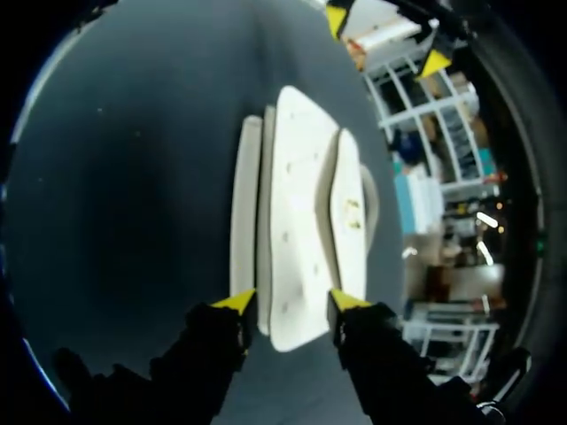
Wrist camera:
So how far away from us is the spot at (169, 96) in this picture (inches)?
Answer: 4.7in
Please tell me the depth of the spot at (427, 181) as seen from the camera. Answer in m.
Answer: 1.300m
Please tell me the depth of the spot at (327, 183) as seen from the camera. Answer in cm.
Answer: 15.0cm
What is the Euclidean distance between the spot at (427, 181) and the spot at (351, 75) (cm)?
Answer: 135.1cm
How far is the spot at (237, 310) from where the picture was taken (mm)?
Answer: 78mm
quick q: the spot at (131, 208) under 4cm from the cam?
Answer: No
